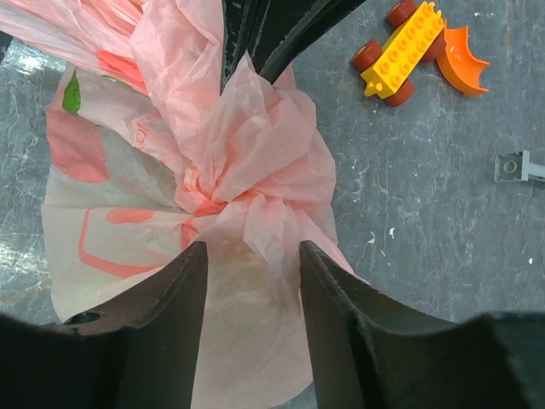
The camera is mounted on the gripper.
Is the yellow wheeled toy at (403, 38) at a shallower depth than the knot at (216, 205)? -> No
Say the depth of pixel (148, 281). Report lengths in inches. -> About 4 inches
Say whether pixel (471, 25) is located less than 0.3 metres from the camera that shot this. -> No
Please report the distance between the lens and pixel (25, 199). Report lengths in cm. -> About 25 centimetres
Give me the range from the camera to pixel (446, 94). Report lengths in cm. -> About 40 centimetres
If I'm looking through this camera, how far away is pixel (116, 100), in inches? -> About 7 inches
